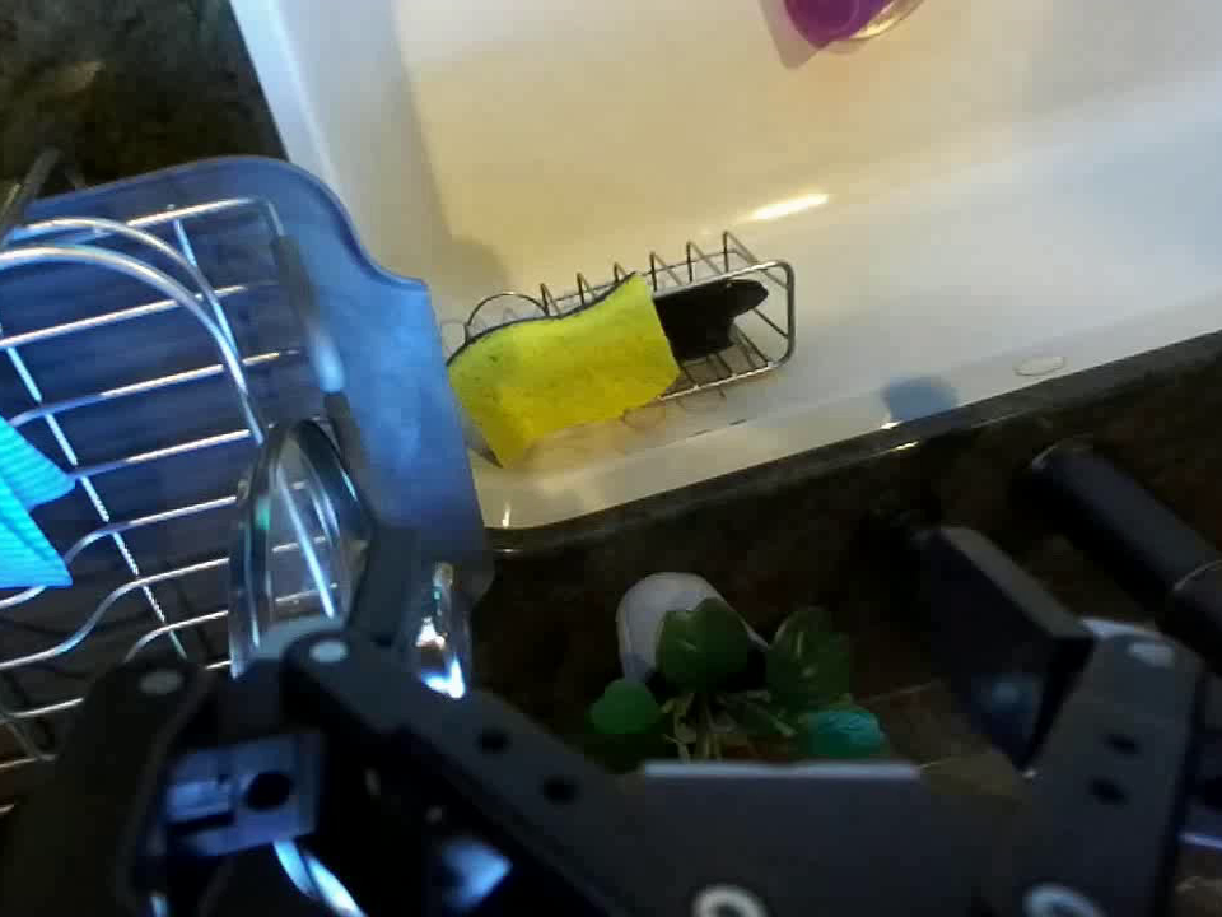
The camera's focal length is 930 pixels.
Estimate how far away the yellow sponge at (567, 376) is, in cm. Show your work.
Real size ≈ 6.6 cm
Opposite edges: (541, 318), (588, 421)
Size in pixels = √((588 - 541)² + (421 - 318)²) = 113 px
Depth = focal length · real size / size in pixels = 930 · 6.6 / 113 = 54.3 cm
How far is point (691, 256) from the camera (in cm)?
60.3
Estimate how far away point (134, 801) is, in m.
0.09
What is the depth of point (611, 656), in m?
0.56
